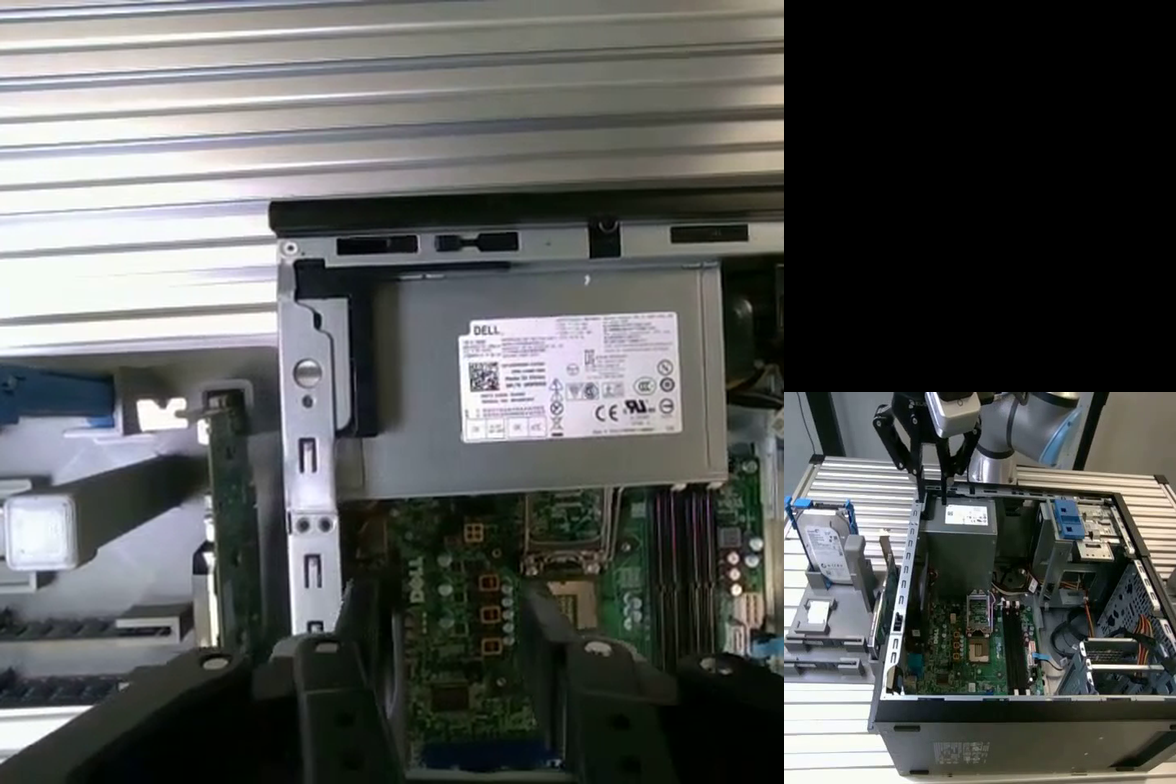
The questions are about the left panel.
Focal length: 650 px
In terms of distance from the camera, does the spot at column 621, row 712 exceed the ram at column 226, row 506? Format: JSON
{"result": false}
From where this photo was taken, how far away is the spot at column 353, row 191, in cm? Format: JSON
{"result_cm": 38.1}
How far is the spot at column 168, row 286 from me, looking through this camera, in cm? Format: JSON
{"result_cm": 38.3}
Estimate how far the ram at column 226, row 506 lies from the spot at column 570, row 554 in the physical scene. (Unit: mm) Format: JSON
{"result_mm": 191}
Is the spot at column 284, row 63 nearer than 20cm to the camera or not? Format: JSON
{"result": false}
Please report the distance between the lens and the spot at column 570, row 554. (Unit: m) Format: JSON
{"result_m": 0.361}
